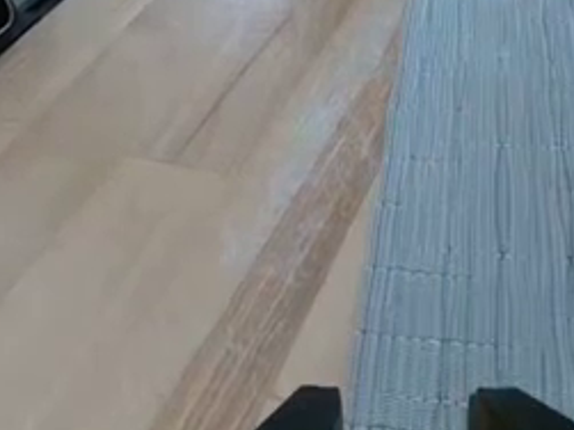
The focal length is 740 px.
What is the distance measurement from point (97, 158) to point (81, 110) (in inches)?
1.31

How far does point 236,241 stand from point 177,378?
2.18 inches

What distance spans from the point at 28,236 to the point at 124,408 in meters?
0.083

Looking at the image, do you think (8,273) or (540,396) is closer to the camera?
(540,396)

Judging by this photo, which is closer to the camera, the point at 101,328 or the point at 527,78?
the point at 101,328

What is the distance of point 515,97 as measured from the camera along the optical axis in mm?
291

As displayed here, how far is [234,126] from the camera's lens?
29.4 centimetres

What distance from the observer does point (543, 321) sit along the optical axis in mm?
213

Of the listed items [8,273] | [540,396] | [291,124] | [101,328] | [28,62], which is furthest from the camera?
[28,62]

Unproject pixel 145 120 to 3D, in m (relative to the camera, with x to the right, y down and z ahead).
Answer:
(-0.056, -0.037, 0.303)

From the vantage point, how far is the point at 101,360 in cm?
21.9

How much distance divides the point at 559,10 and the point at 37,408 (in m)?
0.271

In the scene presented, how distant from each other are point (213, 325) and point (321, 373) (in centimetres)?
3.7

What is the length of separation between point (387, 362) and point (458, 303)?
1.21 inches

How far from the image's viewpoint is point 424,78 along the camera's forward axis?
0.305 meters

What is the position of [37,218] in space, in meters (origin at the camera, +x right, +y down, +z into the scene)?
(-0.087, 0.002, 0.267)

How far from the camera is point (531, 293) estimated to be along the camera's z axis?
0.724 feet

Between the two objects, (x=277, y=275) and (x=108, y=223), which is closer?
(x=277, y=275)

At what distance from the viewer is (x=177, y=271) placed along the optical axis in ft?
0.795

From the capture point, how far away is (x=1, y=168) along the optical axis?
0.289 m

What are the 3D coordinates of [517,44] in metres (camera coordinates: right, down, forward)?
(0.098, -0.072, 0.317)

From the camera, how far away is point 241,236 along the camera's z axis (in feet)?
0.823

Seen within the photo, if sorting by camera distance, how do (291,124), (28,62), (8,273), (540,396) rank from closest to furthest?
(540,396) < (8,273) < (291,124) < (28,62)
